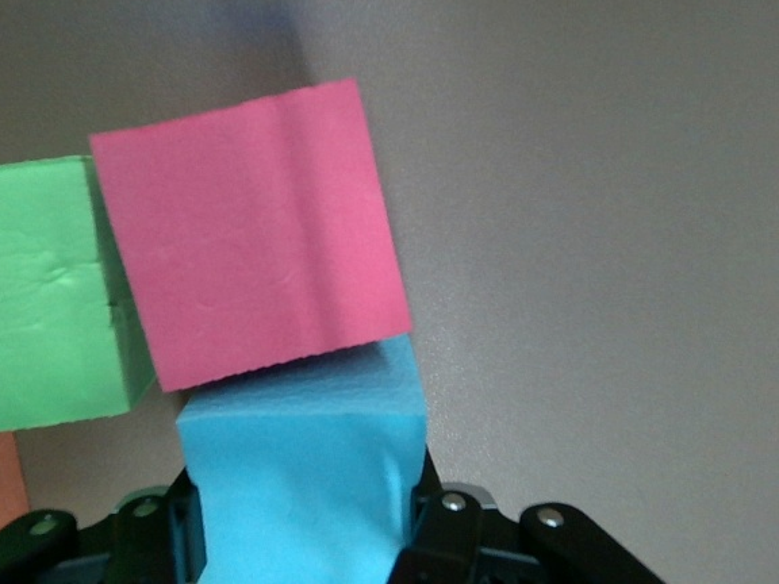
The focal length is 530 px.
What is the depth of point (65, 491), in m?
0.176
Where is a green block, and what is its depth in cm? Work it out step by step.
Position in the image: (29, 339)
Edge pixels: (8, 165), (35, 426)
Size in the image = sqrt((35 - 8)^2 + (426 - 165)^2) = 262 px
Actual size: about 5.5 cm
Distance = focal length * actual size / size in the image = 530 * 5.5 / 262 = 11.1 cm
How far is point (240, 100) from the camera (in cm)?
16.7
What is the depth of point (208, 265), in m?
0.110
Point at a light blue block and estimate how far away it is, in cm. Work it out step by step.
Position in the image: (306, 449)
Edge pixels: (199, 488), (423, 455)
Size in the image = sqrt((423 - 199)^2 + (488 - 455)^2) = 226 px
Actual size: about 5.3 cm
Distance = focal length * actual size / size in the image = 530 * 5.3 / 226 = 12.4 cm
